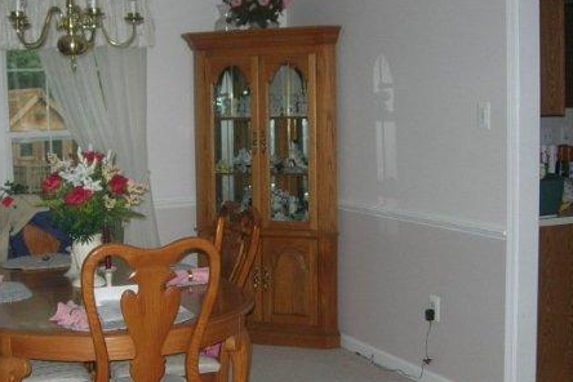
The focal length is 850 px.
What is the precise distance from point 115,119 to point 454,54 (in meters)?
2.13

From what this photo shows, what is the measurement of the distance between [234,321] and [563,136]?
4193mm

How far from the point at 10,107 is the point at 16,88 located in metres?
0.12

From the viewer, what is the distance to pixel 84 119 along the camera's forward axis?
201 inches

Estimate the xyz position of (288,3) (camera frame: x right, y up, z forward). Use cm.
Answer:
(1, 116, 535)

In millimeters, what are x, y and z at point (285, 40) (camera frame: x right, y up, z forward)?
(-8, 865, 4971)

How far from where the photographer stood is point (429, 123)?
4290 millimetres

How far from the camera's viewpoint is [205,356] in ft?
10.7

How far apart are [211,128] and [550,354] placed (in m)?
2.35

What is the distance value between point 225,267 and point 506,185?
1.28 m

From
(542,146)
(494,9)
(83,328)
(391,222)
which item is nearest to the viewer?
(83,328)

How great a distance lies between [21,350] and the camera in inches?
102

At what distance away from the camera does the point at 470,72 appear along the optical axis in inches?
157

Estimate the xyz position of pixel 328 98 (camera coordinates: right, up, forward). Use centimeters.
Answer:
(24, 53, 494)

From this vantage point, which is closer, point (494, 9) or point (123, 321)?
point (123, 321)

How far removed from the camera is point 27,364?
264 centimetres

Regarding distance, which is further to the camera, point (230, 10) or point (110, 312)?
point (230, 10)

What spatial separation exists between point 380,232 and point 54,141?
2048 mm

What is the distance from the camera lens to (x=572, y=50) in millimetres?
6042

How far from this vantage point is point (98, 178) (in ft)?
10.3

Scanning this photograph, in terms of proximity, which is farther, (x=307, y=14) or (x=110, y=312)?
(x=307, y=14)

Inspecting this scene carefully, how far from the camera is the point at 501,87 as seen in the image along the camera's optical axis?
381cm

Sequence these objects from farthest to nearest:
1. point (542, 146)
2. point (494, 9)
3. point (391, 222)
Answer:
point (542, 146) > point (391, 222) > point (494, 9)
